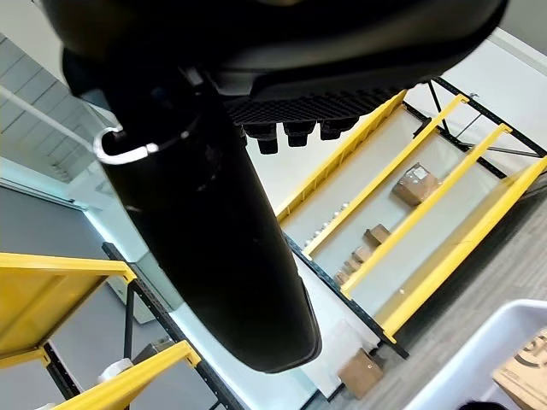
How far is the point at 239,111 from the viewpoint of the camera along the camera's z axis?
0.212 ft

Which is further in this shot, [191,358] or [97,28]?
[191,358]

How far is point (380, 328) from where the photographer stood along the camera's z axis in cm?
152.3

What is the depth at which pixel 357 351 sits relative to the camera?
5.199ft

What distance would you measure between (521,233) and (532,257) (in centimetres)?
29.6

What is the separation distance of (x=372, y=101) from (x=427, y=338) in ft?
5.777

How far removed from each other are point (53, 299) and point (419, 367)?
161.2 cm

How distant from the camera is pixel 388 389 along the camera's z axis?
1374 millimetres

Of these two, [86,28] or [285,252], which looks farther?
[285,252]

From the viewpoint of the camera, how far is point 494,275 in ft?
4.455

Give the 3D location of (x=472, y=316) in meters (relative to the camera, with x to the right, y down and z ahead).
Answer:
(0.998, 0.515, 1.264)

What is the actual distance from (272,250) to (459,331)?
1626 mm

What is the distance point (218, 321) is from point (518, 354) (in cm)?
64.2

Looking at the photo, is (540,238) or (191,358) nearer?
(191,358)

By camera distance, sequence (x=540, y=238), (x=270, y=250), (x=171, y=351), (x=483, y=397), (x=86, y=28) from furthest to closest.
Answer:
(x=540, y=238), (x=171, y=351), (x=483, y=397), (x=270, y=250), (x=86, y=28)

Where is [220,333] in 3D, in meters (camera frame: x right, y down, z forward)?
(-0.014, 0.033, 0.071)

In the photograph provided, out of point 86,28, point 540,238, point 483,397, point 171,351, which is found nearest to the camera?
point 86,28

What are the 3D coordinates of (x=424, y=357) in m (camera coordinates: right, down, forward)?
(0.802, 0.756, 1.335)

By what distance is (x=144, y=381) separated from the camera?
2.183 feet

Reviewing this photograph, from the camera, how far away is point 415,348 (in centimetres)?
145.2

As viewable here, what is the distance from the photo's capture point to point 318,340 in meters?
0.088

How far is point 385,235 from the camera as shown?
1810 millimetres
